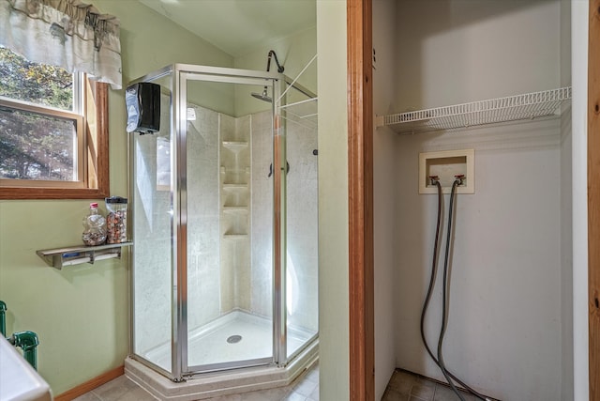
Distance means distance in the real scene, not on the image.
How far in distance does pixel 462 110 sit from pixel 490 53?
1.42 ft

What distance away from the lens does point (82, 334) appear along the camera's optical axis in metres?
1.53

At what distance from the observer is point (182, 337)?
160 centimetres

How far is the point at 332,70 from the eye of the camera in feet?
3.33

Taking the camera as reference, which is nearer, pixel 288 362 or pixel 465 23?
pixel 465 23

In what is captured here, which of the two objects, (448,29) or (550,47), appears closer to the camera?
(550,47)

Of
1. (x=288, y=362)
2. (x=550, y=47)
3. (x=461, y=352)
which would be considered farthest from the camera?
(x=288, y=362)

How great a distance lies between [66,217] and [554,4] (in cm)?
269

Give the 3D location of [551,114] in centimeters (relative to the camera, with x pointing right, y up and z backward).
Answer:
(115, 39, -118)

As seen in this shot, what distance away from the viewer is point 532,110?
1139mm

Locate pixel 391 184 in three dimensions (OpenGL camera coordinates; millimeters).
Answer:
(527, 92, -1487)

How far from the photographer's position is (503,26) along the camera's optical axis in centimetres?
128

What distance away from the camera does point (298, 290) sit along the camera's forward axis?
210 centimetres

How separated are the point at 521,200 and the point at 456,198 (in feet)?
0.91

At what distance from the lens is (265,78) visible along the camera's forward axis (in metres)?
1.71

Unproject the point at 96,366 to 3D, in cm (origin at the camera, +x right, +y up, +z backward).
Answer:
(-125, -101, -158)

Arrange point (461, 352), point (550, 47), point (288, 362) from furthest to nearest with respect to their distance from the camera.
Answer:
1. point (288, 362)
2. point (461, 352)
3. point (550, 47)

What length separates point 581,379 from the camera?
0.83 metres

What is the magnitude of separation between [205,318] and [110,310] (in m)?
0.66

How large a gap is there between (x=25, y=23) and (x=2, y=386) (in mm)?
1668

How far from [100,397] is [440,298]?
2.03 metres

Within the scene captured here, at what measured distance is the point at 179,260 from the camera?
1.62m
